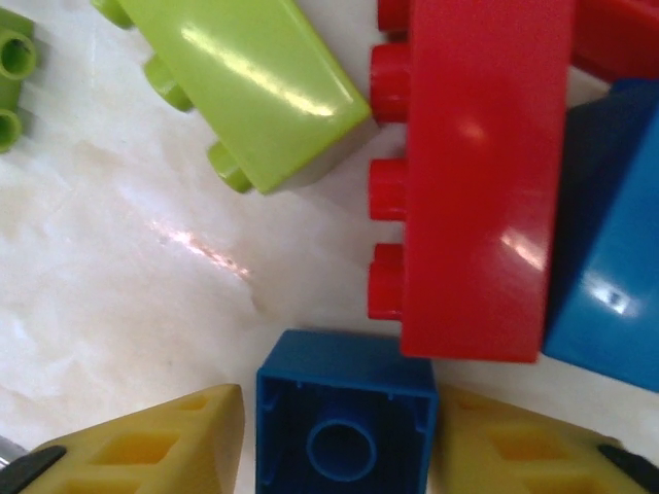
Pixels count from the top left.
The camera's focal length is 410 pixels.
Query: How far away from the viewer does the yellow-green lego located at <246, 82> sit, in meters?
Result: 0.056 meters
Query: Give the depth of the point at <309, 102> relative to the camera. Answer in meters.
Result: 0.056 meters
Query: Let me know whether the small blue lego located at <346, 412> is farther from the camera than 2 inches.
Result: yes
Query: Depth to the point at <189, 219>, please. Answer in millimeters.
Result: 92 millimeters
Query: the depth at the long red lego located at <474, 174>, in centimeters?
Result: 5.3 centimeters
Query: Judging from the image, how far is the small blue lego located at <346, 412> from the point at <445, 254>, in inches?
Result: 1.6 inches
